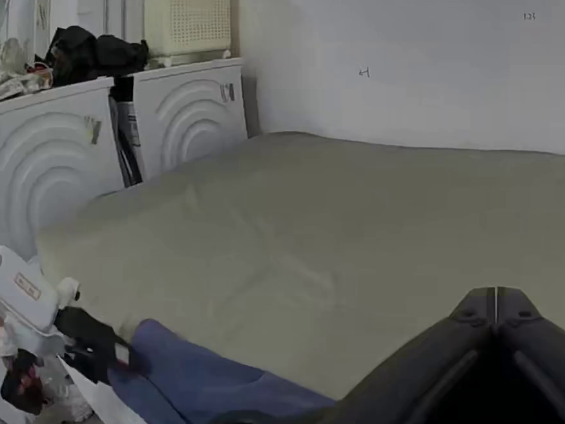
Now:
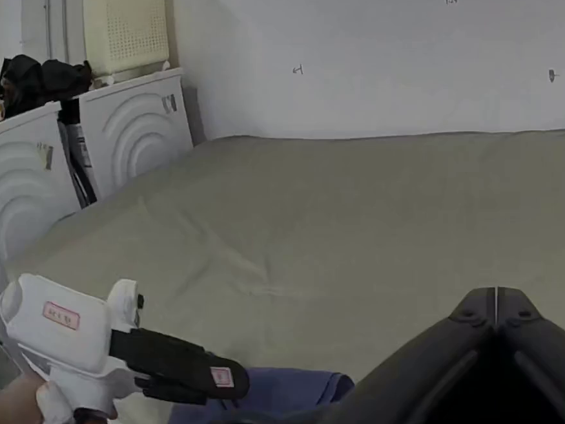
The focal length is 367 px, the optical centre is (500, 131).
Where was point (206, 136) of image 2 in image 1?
[262, 129]
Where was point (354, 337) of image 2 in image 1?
hidden
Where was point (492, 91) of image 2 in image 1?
[563, 112]
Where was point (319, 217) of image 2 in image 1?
[387, 228]
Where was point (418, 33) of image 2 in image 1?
[492, 47]
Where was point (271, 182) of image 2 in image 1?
[332, 185]
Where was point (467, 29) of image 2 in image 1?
[542, 47]
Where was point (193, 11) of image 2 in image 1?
[258, 3]
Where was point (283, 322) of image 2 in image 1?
[351, 342]
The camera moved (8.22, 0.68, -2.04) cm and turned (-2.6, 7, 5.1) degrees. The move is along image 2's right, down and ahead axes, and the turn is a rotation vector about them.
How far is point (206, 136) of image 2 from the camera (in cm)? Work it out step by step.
In image 1: (262, 129)
Lens distortion: too large to triangulate
Depth ~ 137.8 cm
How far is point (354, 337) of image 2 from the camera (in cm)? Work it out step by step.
In image 1: hidden, so can't triangulate
Depth ~ 38.0 cm
